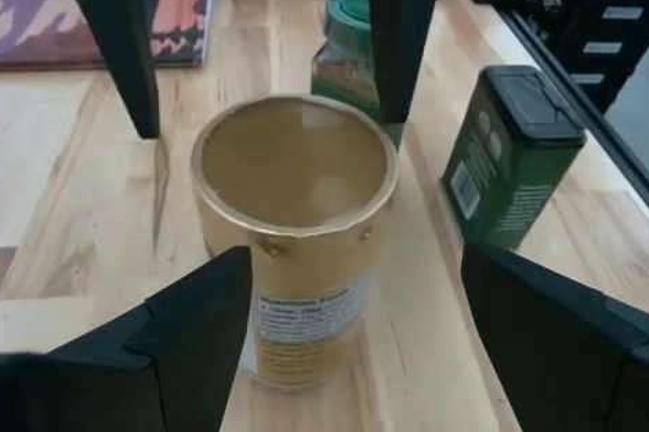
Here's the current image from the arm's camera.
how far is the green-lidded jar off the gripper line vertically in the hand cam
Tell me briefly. Approximately 2 inches up.
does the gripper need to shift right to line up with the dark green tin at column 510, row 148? yes
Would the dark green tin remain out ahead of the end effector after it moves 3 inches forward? yes
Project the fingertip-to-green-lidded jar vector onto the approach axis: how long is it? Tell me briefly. Approx. 4 inches.
